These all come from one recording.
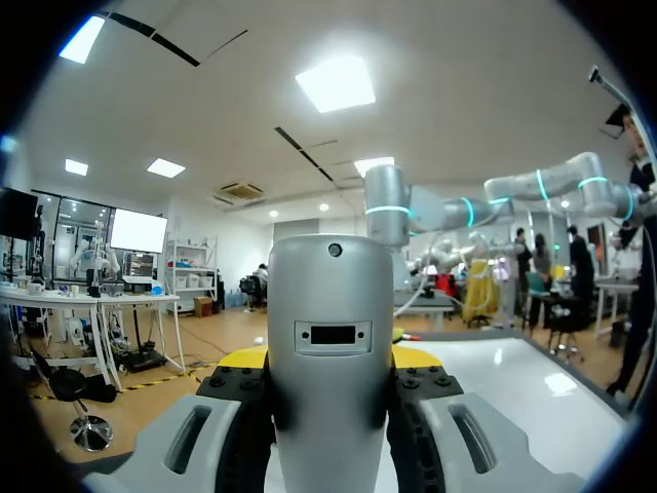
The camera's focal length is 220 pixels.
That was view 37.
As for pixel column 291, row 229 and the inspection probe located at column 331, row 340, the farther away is pixel column 291, row 229.
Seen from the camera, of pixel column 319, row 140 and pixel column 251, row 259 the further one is pixel column 251, row 259.
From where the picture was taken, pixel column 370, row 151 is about 2.8 m away.
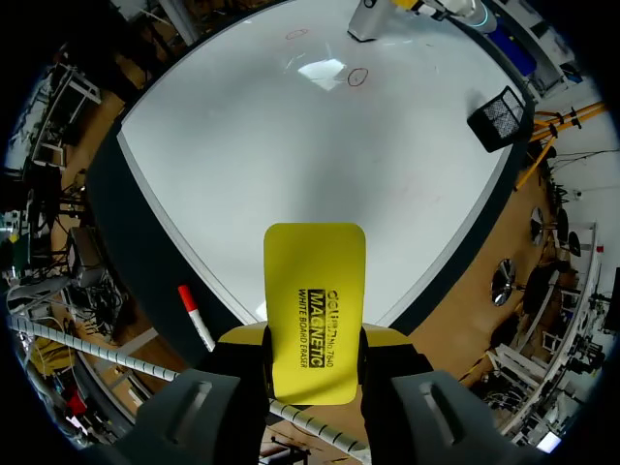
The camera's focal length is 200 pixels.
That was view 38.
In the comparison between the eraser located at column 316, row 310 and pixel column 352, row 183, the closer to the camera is the eraser located at column 316, row 310.
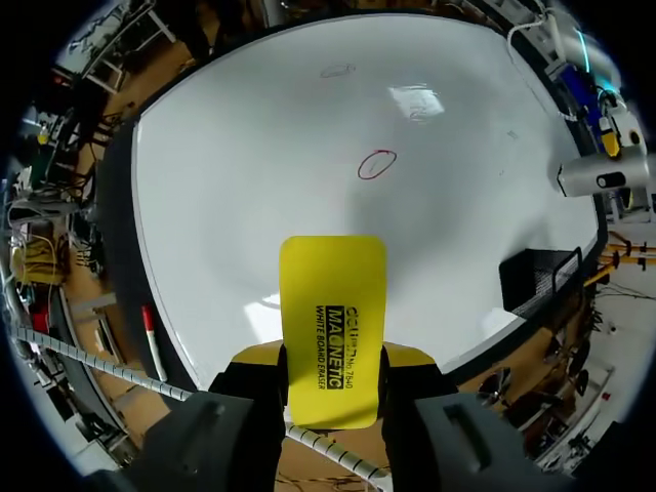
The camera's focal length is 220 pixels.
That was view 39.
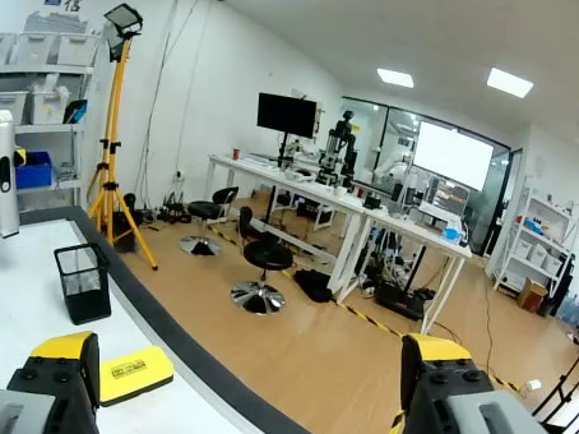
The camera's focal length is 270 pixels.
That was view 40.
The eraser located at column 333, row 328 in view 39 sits 0.1 m from the camera.
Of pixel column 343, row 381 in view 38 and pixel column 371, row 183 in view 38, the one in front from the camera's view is pixel column 343, row 381 in view 38.
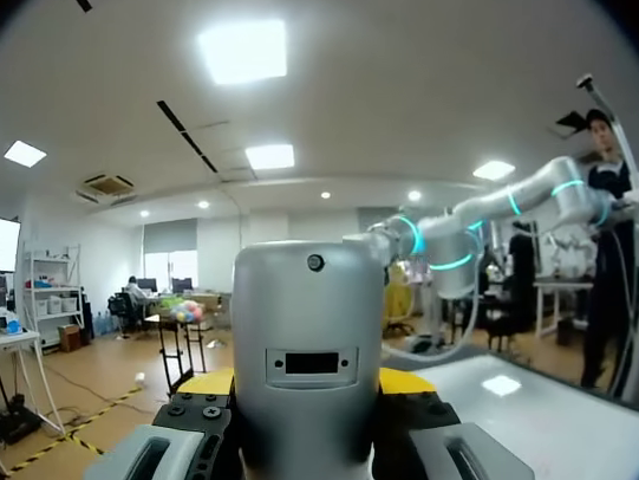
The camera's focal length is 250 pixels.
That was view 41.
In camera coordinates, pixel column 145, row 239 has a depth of 4.6 m.
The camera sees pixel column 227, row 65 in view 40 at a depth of 2.9 m.
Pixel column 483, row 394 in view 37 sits 0.3 m from the camera.
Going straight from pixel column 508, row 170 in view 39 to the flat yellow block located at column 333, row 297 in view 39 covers 0.3 m.
